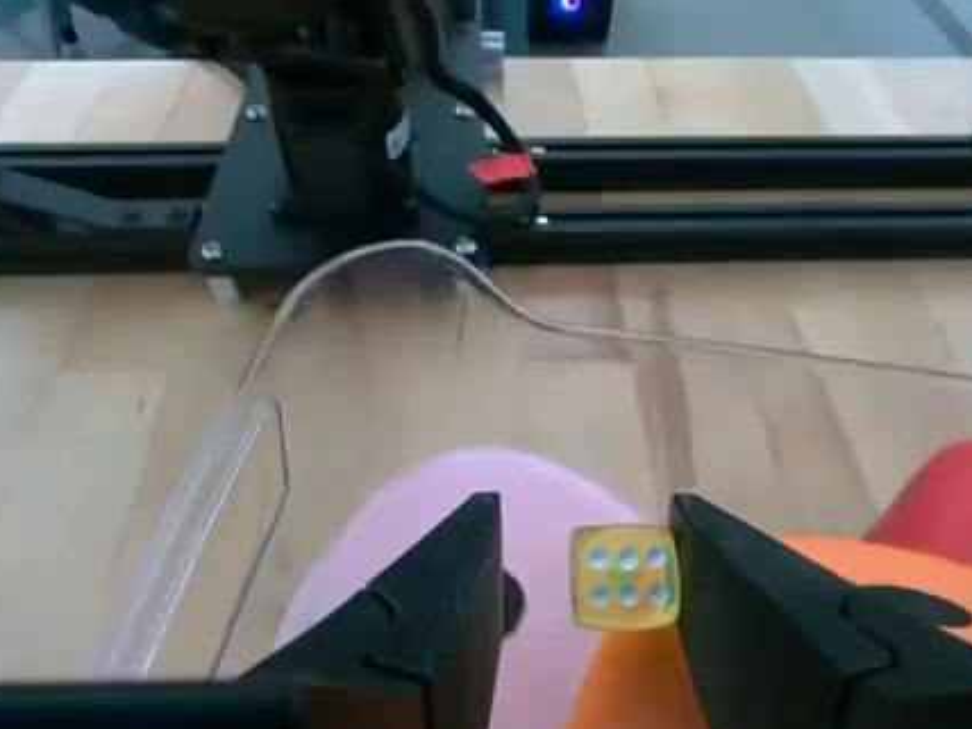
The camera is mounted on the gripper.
is there an orange die here
True or false? Answer: true
